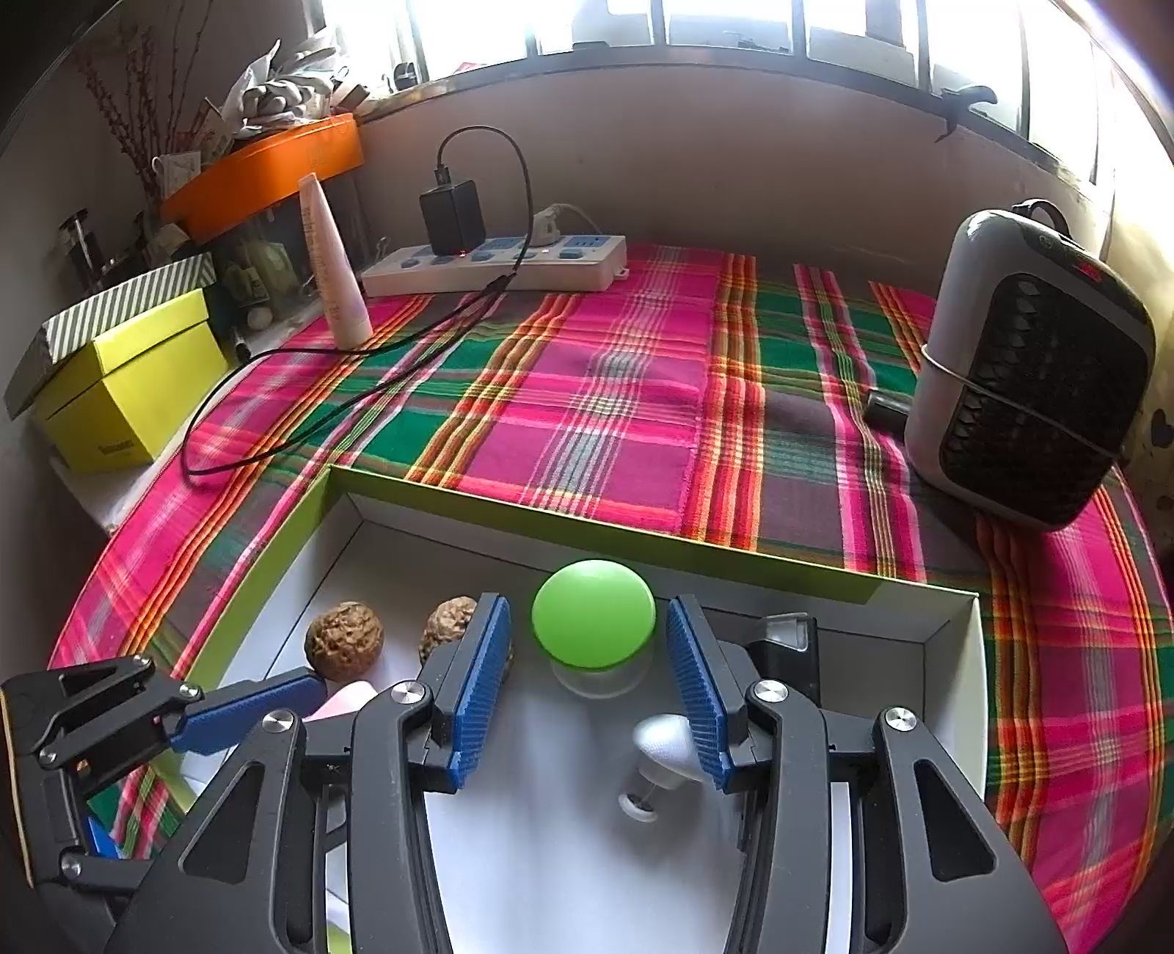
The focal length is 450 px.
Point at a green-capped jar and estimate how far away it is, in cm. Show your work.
Location: (593, 613)
Opposite edges: (532, 622), (651, 634)
Size in pixels = √((651 - 532)² + (634 - 622)²) = 120 px
True size ≈ 3.1 cm
Distance = focal length × true size / size in pixels = 450 × 3.1 / 120 = 11.6 cm
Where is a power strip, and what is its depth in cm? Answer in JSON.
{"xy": [500, 268], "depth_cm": 32.7}
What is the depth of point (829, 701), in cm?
11.6
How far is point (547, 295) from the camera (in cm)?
31.8
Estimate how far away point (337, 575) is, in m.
0.166
